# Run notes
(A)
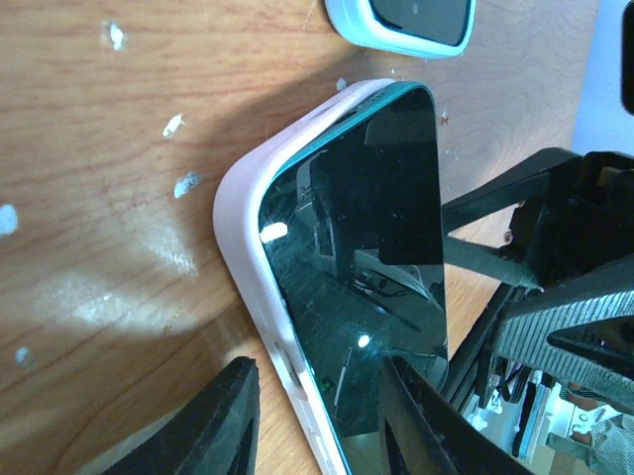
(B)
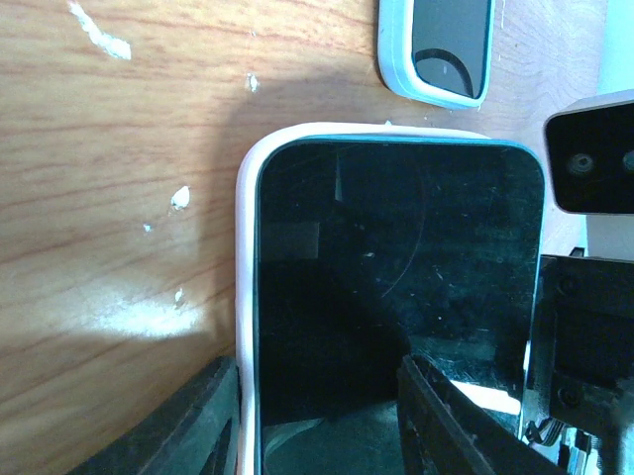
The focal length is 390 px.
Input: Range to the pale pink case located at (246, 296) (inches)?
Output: 3.5 inches
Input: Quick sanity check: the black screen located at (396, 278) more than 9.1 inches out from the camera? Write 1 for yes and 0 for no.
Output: 0
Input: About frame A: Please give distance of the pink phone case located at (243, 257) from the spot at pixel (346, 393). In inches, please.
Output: 2.3 inches
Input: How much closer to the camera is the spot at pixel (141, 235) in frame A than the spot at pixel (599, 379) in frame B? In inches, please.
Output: 2.8 inches
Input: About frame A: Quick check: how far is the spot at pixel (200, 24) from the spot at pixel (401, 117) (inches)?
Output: 2.1 inches
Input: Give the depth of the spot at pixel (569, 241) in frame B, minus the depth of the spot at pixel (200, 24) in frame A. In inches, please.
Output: 17.3 inches
